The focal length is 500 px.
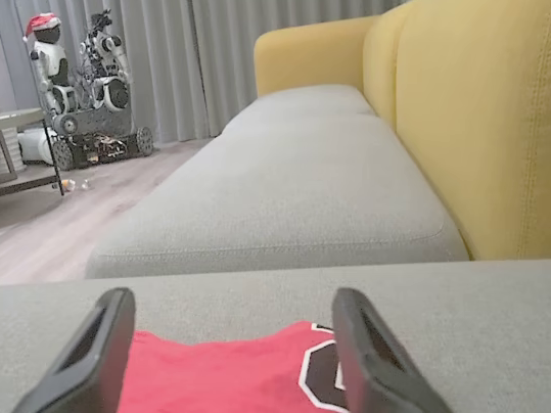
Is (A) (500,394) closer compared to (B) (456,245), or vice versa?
(A) (500,394)

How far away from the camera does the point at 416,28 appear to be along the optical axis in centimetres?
130.1

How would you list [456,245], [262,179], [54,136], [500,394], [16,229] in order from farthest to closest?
[54,136], [16,229], [262,179], [456,245], [500,394]

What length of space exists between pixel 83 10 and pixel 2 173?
4.545 ft

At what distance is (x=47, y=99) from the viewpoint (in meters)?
3.58

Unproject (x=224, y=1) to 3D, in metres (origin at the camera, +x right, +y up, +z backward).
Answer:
(-0.367, 1.431, -3.687)

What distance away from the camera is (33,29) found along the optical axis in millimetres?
3534

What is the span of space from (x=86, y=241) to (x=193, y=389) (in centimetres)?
174.0

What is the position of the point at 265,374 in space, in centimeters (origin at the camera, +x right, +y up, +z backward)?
(-0.5, -8.4, -24.4)

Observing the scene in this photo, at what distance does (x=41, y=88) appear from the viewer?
361.5cm

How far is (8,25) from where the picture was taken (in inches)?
151.01

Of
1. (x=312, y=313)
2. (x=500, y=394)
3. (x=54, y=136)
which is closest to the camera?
(x=500, y=394)

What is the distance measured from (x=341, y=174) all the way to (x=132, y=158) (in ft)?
9.18

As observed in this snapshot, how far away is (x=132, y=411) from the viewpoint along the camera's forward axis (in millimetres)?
248

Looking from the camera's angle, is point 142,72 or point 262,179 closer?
point 262,179

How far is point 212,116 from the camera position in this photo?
3.91 meters

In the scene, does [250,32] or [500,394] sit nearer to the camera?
[500,394]

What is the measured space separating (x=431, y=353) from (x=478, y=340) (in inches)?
1.46

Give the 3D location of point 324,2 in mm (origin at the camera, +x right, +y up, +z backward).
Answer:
(323, 1377, -3635)

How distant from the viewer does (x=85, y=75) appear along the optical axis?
3578 millimetres

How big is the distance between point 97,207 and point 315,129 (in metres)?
1.33

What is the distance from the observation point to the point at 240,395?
0.23 metres

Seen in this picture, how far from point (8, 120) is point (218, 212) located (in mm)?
1824
